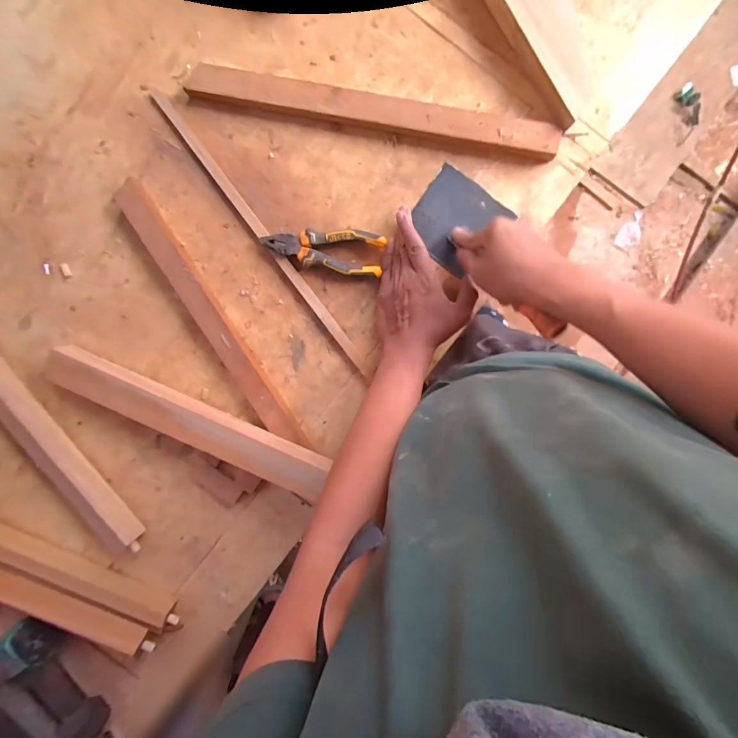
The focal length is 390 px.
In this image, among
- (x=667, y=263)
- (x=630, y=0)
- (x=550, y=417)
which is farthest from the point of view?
(x=667, y=263)

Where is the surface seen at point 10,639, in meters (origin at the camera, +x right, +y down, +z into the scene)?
(-0.475, 0.359, 0.520)

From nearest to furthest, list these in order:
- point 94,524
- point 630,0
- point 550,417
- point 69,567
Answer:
point 550,417 → point 630,0 → point 69,567 → point 94,524

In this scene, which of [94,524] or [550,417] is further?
[94,524]

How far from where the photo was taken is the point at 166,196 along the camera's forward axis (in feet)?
1.705

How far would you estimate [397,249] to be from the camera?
491 mm

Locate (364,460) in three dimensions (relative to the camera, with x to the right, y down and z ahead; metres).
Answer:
(-0.004, 0.084, 0.363)

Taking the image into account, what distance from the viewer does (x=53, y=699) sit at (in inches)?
22.25

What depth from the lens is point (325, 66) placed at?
484 millimetres

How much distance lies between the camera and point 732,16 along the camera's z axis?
115.7 cm

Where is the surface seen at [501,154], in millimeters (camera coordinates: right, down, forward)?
(164, -265, 485)

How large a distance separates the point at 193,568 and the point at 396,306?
47.1 cm

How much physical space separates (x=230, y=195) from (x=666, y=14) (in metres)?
0.554

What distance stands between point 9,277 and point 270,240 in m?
0.371

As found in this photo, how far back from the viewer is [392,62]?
0.479m

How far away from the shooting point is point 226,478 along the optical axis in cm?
54.2

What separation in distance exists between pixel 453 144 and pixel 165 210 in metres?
0.380

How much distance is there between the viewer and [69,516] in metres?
0.580

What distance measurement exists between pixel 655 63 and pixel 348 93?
358mm

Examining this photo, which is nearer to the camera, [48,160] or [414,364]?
[414,364]

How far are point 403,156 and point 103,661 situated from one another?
81.4 centimetres

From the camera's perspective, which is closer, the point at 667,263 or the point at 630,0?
the point at 630,0

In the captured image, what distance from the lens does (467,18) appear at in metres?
0.465
